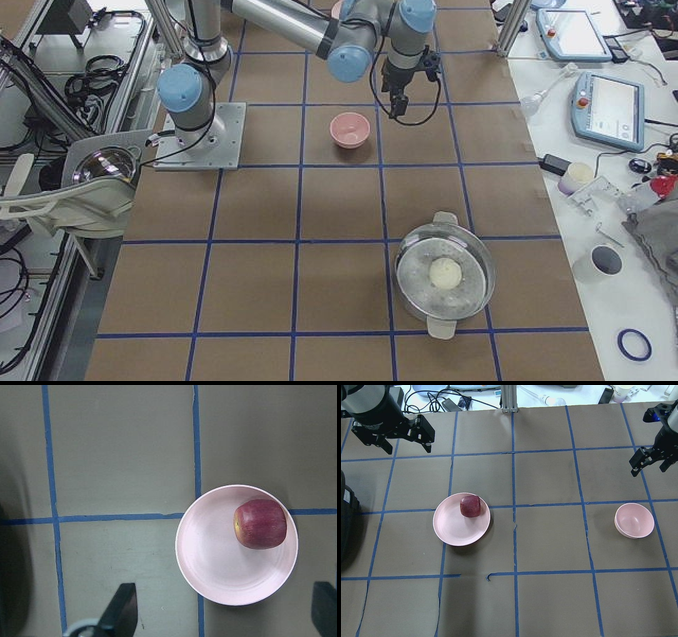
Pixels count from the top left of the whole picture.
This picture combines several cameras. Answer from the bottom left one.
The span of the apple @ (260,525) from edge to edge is 7.7 centimeters.
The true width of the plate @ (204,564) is 19.7 centimeters.
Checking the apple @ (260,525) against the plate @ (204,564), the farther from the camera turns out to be the plate.
